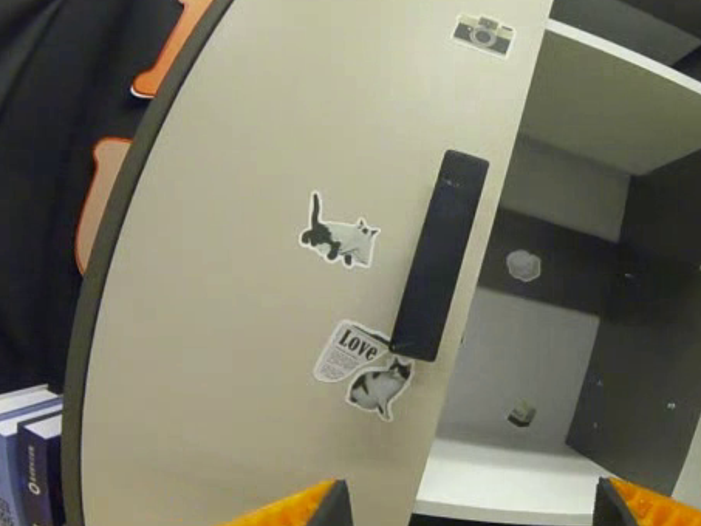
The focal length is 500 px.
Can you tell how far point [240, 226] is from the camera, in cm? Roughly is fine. 34
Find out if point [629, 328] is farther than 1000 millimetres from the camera no
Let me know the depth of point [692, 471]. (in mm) 335
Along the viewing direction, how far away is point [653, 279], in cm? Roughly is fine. 50
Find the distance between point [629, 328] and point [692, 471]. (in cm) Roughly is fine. 24
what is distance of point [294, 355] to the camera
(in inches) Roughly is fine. 13
